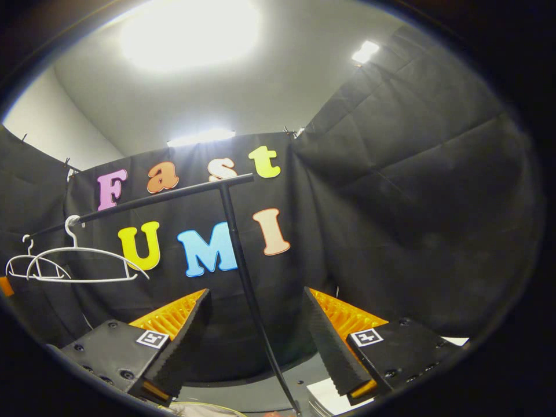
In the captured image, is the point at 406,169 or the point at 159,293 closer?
the point at 406,169

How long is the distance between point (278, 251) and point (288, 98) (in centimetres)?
237.0

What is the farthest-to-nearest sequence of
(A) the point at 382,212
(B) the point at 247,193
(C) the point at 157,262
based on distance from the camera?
(B) the point at 247,193 → (C) the point at 157,262 → (A) the point at 382,212

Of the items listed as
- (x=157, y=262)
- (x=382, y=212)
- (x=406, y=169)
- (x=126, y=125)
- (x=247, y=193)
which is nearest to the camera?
(x=406, y=169)

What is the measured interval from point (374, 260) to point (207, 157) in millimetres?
1189

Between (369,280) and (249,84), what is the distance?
2.492 meters

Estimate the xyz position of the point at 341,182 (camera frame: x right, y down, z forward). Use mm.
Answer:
(316, -144, 871)

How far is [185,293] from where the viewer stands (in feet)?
2.567

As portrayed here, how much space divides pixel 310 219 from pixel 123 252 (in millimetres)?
1144

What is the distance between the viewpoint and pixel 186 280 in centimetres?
81.4

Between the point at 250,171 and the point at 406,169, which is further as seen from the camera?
the point at 250,171

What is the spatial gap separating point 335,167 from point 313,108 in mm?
2251

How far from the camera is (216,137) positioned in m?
1.257

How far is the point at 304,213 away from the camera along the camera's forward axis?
109.8cm

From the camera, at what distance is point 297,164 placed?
4.024 feet

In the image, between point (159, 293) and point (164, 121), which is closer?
point (159, 293)

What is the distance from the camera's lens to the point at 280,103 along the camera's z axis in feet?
7.517

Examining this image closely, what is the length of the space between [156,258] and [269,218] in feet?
2.310

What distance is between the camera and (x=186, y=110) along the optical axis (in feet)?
6.411

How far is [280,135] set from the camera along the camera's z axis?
134.5 centimetres

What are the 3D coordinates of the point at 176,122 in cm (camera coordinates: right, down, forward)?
(-140.9, -143.4, 210.1)

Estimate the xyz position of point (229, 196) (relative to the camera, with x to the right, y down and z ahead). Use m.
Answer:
(-0.084, -0.023, 0.309)

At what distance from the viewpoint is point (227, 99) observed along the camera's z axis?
199.0cm
